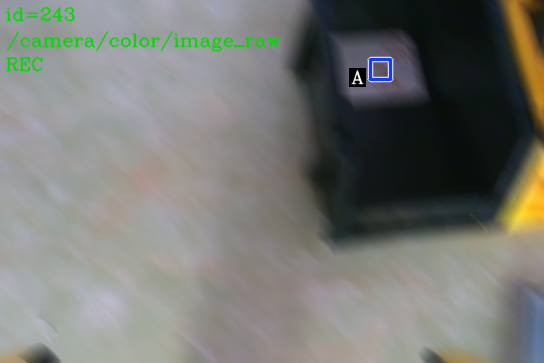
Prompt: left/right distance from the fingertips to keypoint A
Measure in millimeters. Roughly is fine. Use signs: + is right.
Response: 109

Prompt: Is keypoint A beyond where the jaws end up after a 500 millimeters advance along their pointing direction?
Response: nope

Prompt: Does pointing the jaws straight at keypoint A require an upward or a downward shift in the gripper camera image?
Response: up

